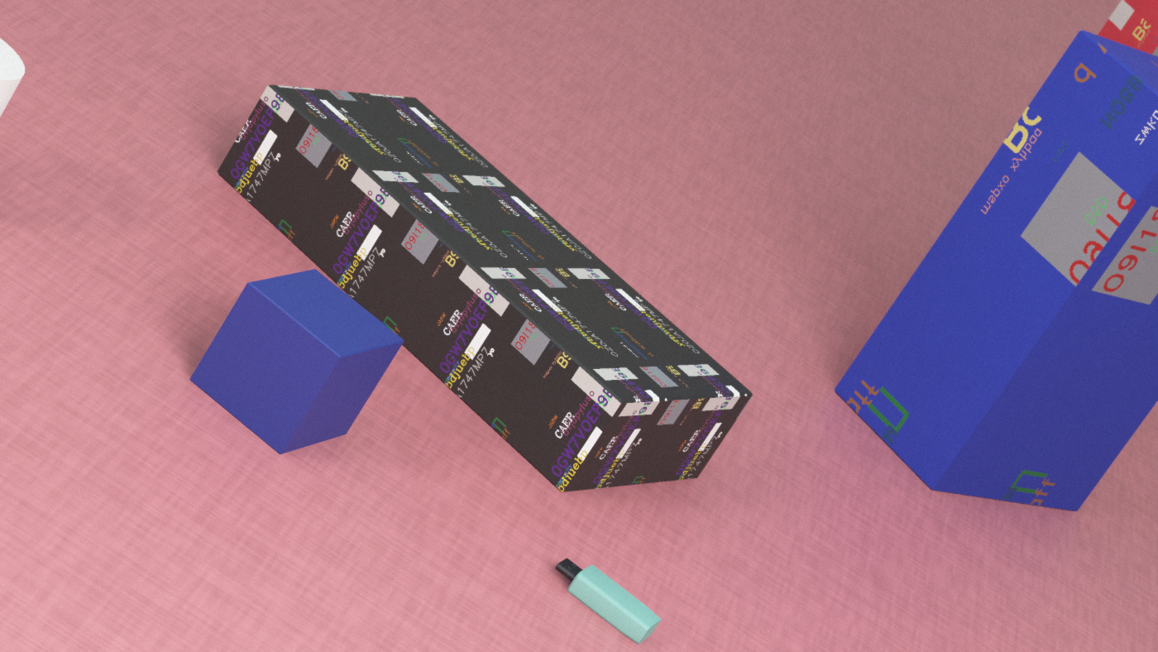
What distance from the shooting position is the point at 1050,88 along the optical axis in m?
1.182

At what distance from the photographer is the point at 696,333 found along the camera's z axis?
1201 millimetres

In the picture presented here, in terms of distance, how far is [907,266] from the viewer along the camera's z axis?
1439 millimetres

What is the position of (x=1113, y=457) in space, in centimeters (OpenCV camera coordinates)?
(21.1, 5.2, 125.9)

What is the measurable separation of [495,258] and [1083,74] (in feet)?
0.866

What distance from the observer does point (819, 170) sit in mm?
1494

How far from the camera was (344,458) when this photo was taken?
934 millimetres

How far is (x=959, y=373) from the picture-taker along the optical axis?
1.193m

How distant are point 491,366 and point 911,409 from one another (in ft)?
0.810

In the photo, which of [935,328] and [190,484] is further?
[935,328]

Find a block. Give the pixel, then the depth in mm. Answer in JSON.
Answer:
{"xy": [296, 360], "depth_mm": 906}

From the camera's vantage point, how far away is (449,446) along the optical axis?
0.984m

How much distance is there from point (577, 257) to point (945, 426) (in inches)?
7.44

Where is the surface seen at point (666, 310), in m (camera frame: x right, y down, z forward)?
(0.033, -0.006, 1.205)

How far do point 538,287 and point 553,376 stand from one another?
44mm

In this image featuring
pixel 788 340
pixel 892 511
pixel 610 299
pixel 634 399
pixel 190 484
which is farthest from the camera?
pixel 788 340

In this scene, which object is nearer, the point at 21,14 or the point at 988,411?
the point at 21,14

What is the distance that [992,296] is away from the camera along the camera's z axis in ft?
3.897
